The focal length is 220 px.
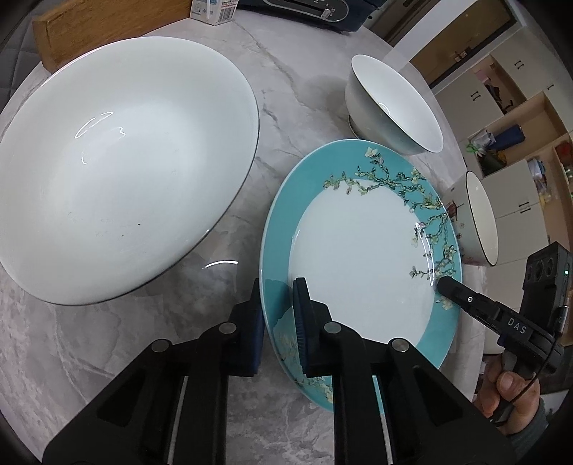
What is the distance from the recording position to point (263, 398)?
4.55 inches

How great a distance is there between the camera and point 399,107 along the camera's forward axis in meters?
0.199

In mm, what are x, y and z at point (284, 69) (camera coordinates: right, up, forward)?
(6, 181, 203)

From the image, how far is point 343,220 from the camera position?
6.46 inches

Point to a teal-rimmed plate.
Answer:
(358,257)

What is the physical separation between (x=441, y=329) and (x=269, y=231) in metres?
0.192

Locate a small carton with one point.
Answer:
(214, 10)

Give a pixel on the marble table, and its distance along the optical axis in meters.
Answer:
[286,89], 0.193 meters

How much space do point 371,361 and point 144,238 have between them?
5.19 inches

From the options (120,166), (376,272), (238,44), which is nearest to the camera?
(120,166)

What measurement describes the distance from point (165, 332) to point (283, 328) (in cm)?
7.0

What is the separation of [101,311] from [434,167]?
407 mm

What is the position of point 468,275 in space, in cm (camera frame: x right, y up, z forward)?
(28.2, -6.8, 23.7)

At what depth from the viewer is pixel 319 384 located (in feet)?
0.322

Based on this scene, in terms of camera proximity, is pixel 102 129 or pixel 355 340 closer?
pixel 355 340

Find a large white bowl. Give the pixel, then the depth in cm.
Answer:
[121, 172], 12.1 cm

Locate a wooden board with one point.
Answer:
(108, 25)

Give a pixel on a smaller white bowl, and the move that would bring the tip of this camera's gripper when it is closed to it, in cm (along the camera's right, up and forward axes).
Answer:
[390, 103], offset (12.8, 18.2, 7.2)

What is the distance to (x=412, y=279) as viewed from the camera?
17.3 cm

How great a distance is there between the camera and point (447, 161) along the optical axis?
0.298 metres

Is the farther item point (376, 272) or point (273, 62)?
point (273, 62)

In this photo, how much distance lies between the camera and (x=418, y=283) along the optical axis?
0.174 m

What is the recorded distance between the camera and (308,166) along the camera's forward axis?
0.439 ft
